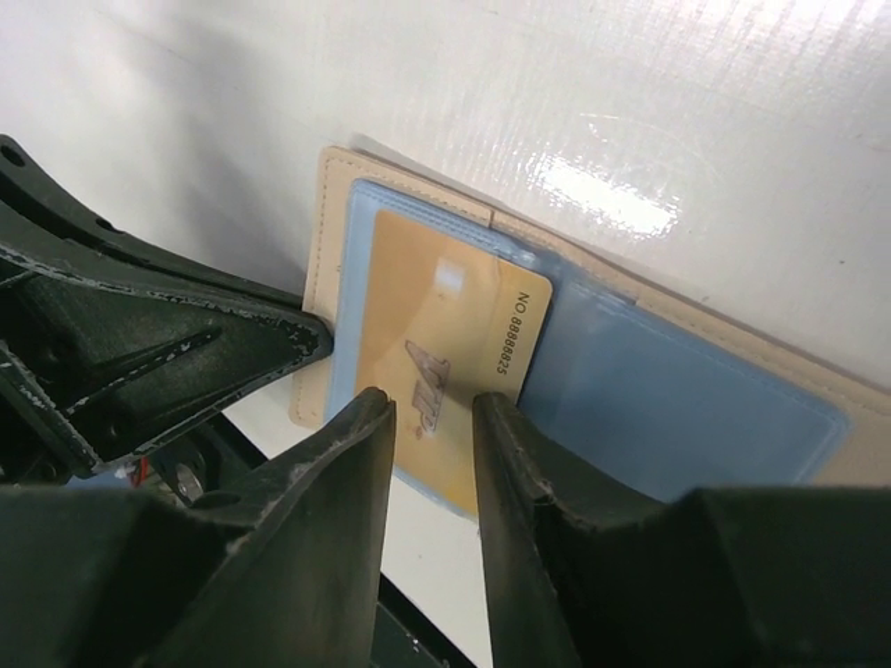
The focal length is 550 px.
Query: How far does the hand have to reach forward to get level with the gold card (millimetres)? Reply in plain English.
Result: About 19 mm, forward only.
